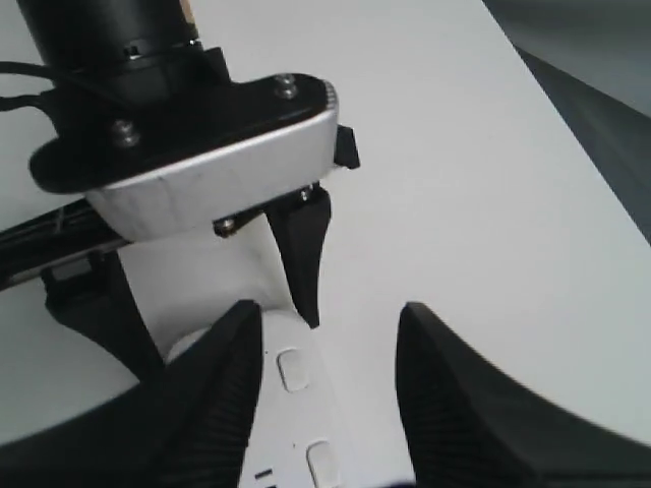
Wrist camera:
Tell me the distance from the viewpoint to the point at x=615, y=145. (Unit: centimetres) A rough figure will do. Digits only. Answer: 62
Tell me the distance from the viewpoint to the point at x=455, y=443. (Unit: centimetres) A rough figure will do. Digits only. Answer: 8
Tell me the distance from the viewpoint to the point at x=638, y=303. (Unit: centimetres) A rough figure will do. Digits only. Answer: 33
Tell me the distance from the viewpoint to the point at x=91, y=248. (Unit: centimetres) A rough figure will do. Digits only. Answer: 20
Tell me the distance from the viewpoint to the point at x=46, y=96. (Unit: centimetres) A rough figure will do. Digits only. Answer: 18
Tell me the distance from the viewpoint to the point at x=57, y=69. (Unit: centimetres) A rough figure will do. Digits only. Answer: 16
